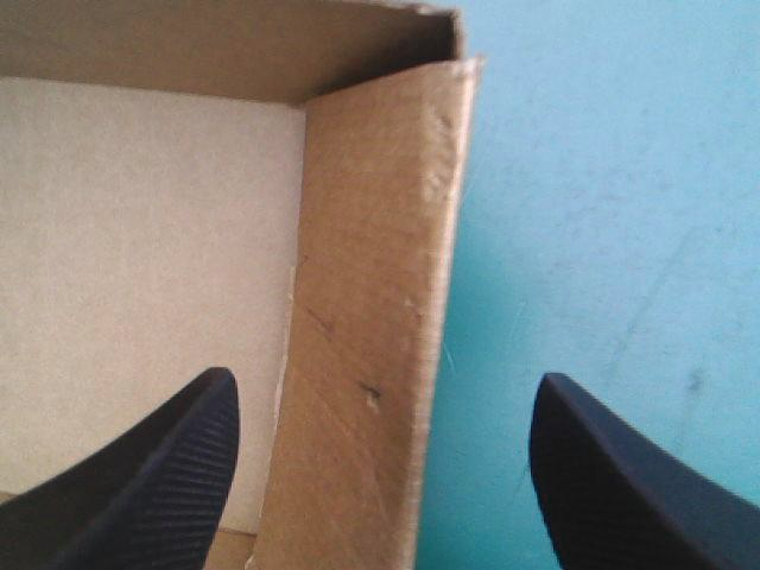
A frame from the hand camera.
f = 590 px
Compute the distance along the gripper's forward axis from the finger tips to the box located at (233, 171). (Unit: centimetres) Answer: 12.8 cm.
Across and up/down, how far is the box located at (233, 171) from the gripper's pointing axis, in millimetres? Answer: Left: 60 mm, up: 22 mm.
